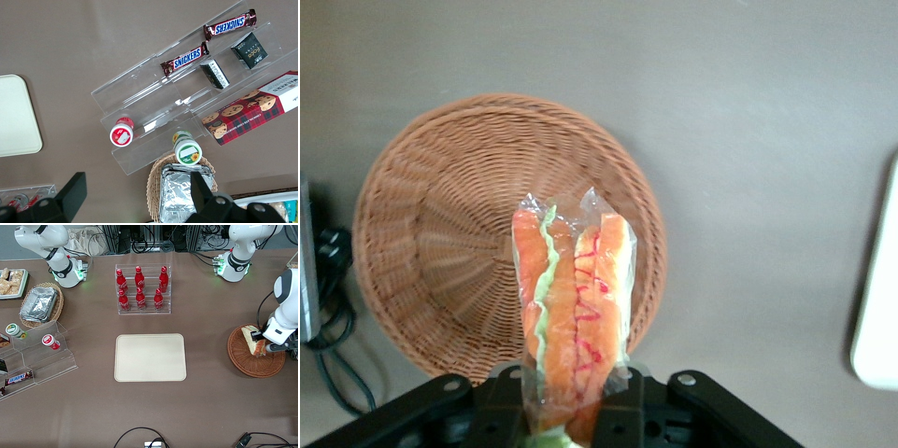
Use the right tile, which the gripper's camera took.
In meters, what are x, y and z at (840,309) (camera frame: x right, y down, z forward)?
(0.259, 0.088, 0.391)

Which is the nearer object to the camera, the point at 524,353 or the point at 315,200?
the point at 524,353

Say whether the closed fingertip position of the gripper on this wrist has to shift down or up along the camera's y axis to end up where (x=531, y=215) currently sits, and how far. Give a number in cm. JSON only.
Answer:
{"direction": "up", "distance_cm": 5.8}

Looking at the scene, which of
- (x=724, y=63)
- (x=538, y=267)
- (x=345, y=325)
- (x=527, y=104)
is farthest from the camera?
(x=345, y=325)

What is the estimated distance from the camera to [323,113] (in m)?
0.37

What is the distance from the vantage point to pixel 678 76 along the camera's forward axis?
353 mm

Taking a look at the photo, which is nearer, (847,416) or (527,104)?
(527,104)

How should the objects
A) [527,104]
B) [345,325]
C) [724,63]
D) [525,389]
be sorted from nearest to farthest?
[525,389] → [527,104] → [724,63] → [345,325]

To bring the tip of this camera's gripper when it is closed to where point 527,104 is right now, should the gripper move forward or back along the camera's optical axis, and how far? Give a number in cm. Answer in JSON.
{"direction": "forward", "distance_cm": 14.3}

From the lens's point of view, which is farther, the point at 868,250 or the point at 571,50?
the point at 868,250

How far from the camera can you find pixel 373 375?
1.388 ft

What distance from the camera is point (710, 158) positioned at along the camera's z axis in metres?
0.37

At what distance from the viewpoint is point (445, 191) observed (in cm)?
36.6

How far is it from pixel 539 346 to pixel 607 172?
0.790 feet

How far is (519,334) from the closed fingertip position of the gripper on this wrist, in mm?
250

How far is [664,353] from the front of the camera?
1.337 feet

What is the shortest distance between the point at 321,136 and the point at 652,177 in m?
0.34

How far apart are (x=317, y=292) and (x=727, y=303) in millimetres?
406

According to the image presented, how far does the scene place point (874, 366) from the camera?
1.295 feet

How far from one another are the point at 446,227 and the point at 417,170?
0.06 m

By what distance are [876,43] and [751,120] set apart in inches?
5.14

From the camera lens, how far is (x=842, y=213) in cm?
37.2

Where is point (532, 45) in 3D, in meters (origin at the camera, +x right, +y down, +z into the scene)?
(-0.068, -0.179, 0.352)

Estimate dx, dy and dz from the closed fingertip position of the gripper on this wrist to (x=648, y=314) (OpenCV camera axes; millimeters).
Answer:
(56, 27, 172)

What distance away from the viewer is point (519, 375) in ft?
0.38

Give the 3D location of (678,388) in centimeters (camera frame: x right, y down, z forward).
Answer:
(2.3, 4.8, 10.8)

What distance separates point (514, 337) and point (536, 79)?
270mm
